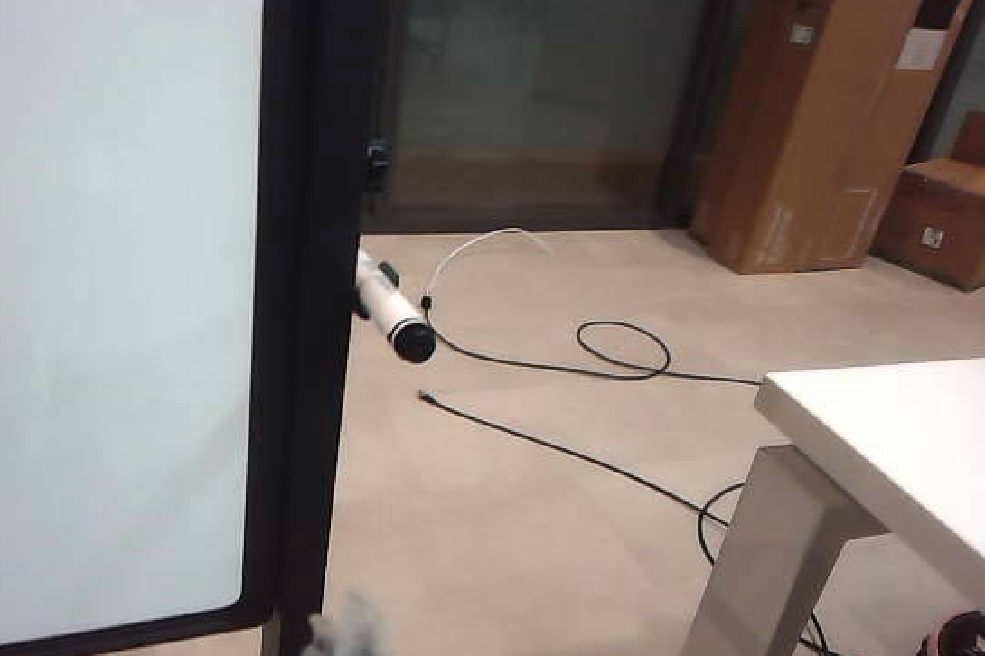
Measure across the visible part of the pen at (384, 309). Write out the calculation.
Physical size ≈ 1.6 cm
Edge pixels: (369, 320), (405, 297)
Apparent size = √((405 − 369)² + (320 − 297)²) = 43 px
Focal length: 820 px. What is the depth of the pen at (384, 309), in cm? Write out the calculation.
Depth = focal length × physical size / apparent size = 820 × 1.6 / 43 = 30.5 cm
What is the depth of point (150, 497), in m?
0.347
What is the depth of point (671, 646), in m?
1.249
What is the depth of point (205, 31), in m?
0.264
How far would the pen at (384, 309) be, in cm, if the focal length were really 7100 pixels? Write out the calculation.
Depth = focal length × physical size / apparent size = 7100 × 1.6 / 43 = 264.2 cm
